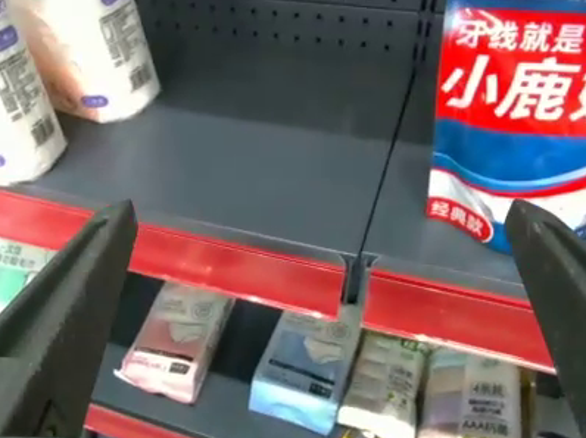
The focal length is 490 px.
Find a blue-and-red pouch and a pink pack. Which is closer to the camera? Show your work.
Blue-and-red pouch: at (564, 102), depth ≈ 24.9 cm
Pink pack: at (175, 343), depth ≈ 71.0 cm
Depths: 24.9 < 71.0
Closer to the camera: blue-and-red pouch
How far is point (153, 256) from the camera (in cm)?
33.7
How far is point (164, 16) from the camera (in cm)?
56.3
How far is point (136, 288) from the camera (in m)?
0.822
